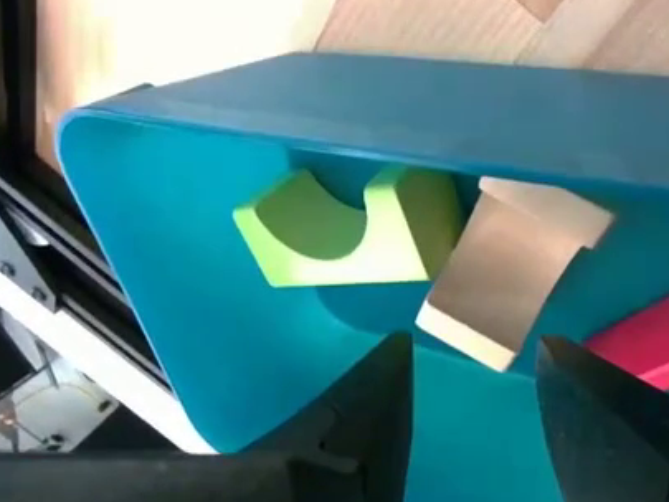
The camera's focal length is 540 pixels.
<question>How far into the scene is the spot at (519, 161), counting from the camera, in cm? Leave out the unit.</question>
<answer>7.3</answer>
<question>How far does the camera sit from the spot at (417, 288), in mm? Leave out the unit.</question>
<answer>188</answer>
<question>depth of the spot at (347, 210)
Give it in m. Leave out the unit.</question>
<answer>0.173</answer>
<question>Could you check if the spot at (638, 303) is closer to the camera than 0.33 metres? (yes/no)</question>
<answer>yes</answer>
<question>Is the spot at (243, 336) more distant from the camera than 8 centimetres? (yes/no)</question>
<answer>yes</answer>
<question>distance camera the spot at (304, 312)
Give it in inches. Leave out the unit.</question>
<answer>8.4</answer>
